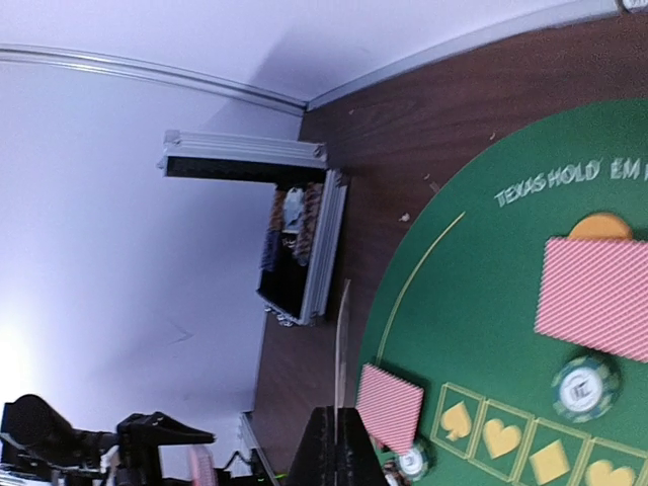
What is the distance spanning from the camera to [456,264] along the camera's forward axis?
0.276 metres

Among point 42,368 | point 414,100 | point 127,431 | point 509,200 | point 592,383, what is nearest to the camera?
point 592,383

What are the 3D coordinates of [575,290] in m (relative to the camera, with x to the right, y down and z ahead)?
(0.154, 0.031, 0.176)

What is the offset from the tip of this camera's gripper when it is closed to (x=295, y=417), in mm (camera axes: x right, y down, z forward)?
(-57, 231, 412)

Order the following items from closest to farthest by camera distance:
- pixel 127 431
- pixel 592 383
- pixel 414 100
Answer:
pixel 592 383 < pixel 127 431 < pixel 414 100

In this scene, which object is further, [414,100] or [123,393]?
[123,393]

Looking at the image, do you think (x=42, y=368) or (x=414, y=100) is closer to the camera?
(x=414, y=100)

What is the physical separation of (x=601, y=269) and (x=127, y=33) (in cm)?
64.8

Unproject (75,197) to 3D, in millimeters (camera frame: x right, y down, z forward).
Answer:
(-487, -82, 532)

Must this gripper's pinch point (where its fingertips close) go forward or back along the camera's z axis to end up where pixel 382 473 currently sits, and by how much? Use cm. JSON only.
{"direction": "back", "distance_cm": 3.2}

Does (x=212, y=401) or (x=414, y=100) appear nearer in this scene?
(x=414, y=100)

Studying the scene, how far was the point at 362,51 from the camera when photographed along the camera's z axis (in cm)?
40.8

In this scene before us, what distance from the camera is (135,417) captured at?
0.984ft

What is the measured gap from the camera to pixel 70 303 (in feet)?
1.810

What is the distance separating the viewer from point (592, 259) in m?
0.167

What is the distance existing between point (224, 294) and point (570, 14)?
0.712m

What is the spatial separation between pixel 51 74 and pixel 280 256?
593 mm

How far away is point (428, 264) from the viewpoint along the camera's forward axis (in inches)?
12.02

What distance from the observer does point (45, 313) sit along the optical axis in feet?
1.731

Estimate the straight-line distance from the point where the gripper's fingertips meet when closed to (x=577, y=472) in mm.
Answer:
190

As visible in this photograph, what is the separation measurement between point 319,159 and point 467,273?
0.818 feet

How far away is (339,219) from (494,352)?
0.898 ft

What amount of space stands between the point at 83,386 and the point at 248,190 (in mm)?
574

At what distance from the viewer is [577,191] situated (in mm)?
185

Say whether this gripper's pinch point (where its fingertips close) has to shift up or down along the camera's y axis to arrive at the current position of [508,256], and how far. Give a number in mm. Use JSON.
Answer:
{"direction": "up", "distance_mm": 43}

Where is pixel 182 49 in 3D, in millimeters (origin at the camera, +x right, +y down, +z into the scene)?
(-242, -317, 473)

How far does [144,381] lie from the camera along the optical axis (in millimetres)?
635
